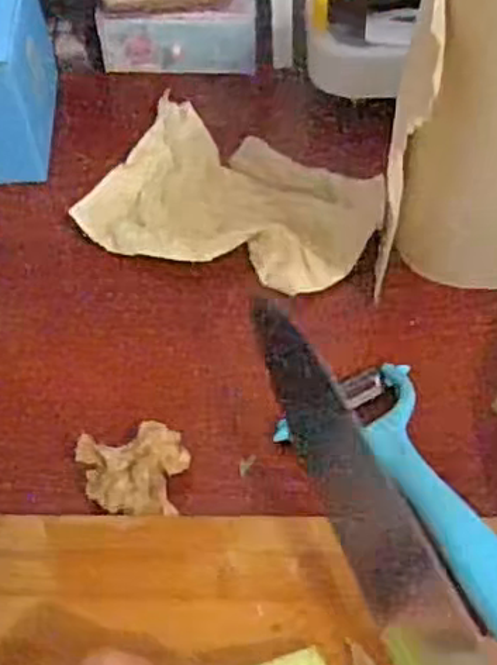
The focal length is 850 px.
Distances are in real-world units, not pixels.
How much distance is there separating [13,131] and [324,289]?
190 millimetres

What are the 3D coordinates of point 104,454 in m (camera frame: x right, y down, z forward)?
(-0.064, 0.055, 0.371)

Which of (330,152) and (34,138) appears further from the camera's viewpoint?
(330,152)

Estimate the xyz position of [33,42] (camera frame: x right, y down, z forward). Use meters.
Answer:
(-0.121, -0.161, 0.485)

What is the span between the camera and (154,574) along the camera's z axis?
35.9cm

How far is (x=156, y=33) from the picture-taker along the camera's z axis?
0.52 m

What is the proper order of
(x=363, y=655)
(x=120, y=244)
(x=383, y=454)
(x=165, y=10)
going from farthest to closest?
1. (x=165, y=10)
2. (x=120, y=244)
3. (x=383, y=454)
4. (x=363, y=655)

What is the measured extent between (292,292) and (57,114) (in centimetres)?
20.1

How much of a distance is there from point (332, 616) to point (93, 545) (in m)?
0.11

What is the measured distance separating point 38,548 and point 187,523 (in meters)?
0.07

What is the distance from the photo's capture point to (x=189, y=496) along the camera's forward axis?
1.243 feet

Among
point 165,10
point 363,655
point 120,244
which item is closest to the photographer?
point 363,655

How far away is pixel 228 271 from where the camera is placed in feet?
1.48

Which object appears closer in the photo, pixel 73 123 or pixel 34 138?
pixel 34 138

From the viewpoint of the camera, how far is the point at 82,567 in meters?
0.36

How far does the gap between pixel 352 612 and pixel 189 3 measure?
36.2 centimetres

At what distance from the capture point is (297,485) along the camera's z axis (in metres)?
0.38

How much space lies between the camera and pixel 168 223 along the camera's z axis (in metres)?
0.47

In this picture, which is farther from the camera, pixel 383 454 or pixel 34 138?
pixel 34 138

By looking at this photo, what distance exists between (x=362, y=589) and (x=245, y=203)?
0.740 feet

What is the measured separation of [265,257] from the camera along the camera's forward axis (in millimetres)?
453

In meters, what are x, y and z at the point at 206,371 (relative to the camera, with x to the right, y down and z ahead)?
(-0.021, 0.020, 0.422)

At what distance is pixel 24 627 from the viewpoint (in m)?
0.34
